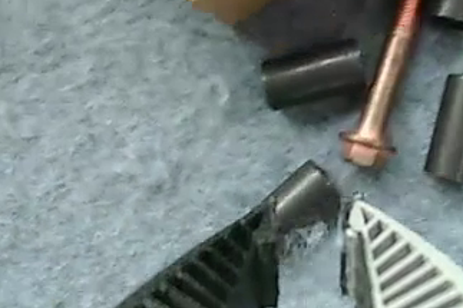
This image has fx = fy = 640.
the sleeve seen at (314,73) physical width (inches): 0.7
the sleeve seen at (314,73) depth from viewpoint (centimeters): 21.8
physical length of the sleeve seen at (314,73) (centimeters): 3.4
